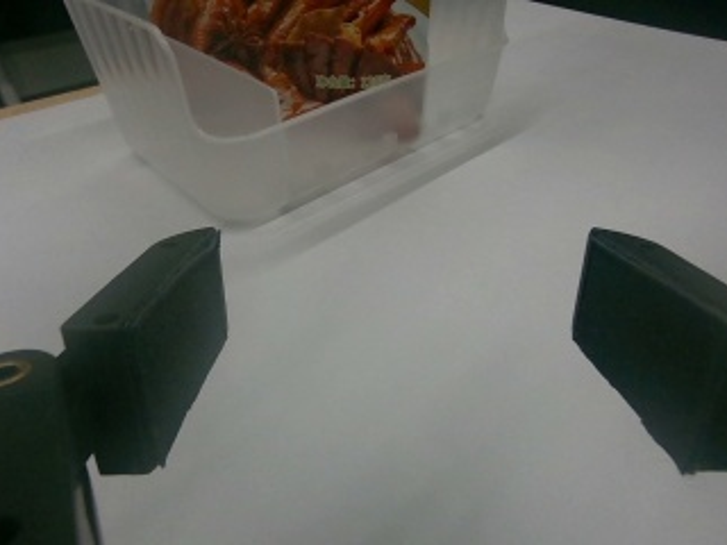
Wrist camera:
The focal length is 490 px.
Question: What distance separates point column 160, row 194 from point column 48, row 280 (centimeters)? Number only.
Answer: 7.8

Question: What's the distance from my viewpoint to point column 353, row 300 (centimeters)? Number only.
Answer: 20.9

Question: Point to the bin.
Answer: column 264, row 137

